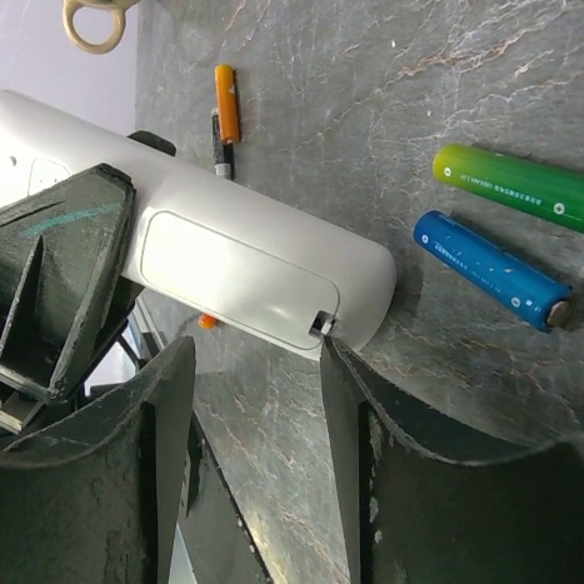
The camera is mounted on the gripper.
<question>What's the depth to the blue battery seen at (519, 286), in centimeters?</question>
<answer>About 10.2 centimetres</answer>
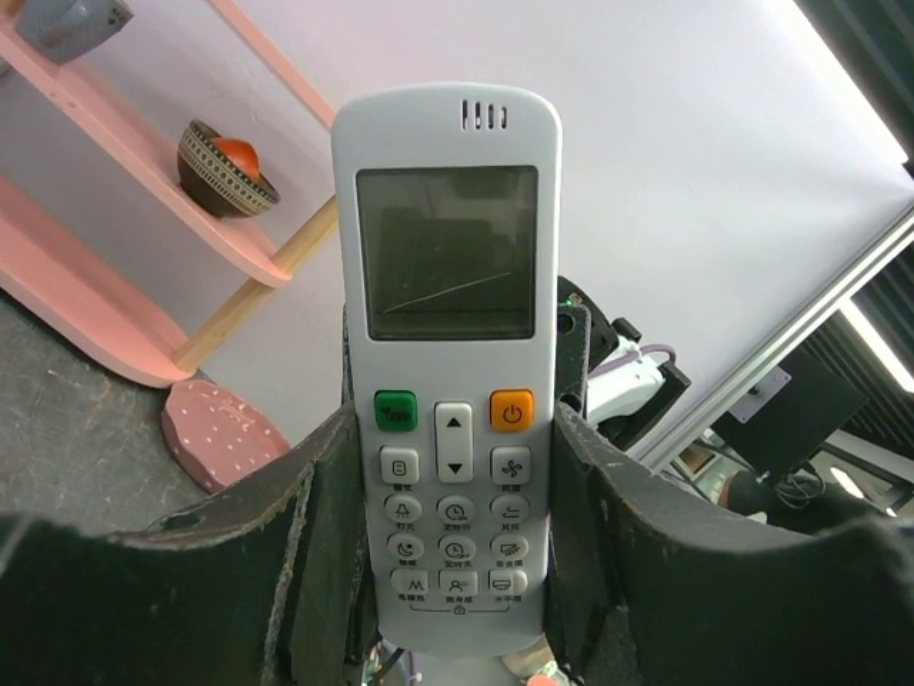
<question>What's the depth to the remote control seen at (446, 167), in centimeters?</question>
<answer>About 11.3 centimetres</answer>
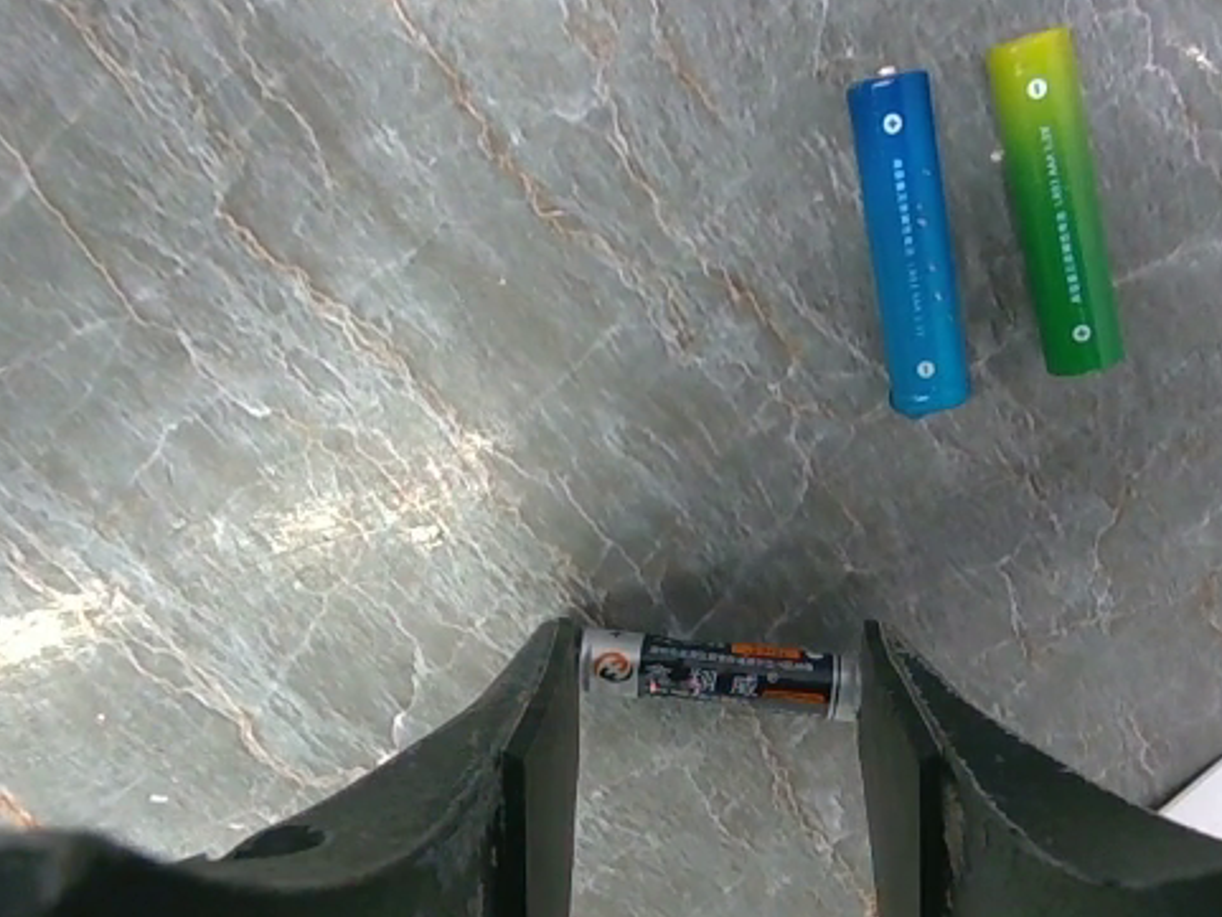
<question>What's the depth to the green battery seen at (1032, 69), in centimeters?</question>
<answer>About 11.7 centimetres</answer>
